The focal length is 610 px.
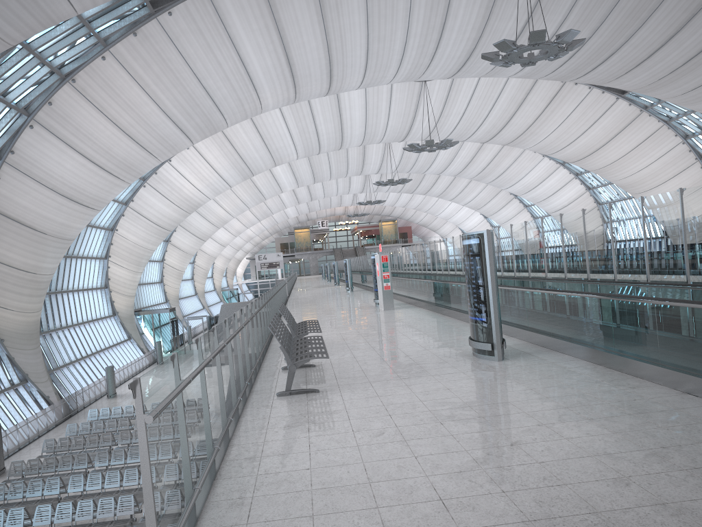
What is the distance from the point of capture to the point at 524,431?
524 cm

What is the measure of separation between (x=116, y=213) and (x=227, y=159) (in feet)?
29.6

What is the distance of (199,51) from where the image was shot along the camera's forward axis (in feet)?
87.3

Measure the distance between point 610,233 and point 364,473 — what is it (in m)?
7.55

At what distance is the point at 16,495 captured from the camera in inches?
740

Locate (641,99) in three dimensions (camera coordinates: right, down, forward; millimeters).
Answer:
(21554, -12139, 45135)

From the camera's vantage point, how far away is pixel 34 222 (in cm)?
2895

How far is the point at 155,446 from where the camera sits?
11.5 feet

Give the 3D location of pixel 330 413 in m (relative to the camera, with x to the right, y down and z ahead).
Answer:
(-0.22, 1.60, 6.50)

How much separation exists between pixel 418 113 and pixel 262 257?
19.9 metres

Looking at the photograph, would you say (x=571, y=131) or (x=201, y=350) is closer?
(x=201, y=350)

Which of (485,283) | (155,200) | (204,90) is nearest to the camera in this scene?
(485,283)

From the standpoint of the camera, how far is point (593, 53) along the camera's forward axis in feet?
106

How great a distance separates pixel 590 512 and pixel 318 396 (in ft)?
14.0

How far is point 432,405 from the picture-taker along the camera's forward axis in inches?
254

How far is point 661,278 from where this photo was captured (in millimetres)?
9019

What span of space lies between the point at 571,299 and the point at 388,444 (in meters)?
4.56

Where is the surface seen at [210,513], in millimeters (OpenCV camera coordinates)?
(-937, 1663, 4045)

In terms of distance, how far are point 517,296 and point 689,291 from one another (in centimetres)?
322

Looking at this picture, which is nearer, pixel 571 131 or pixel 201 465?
pixel 201 465

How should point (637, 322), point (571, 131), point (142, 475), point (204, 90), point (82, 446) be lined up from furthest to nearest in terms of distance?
point (571, 131) → point (204, 90) → point (82, 446) → point (637, 322) → point (142, 475)

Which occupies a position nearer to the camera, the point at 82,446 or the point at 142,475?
the point at 142,475

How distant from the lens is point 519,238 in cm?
1469
